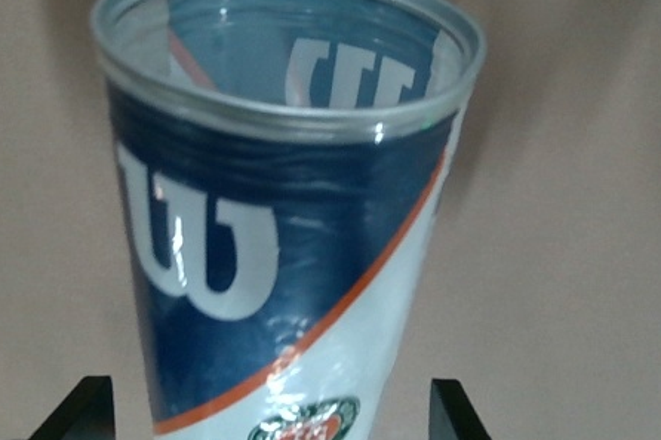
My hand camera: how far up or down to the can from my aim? 8.9 centimeters up
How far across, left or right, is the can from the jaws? 0.6 centimeters right
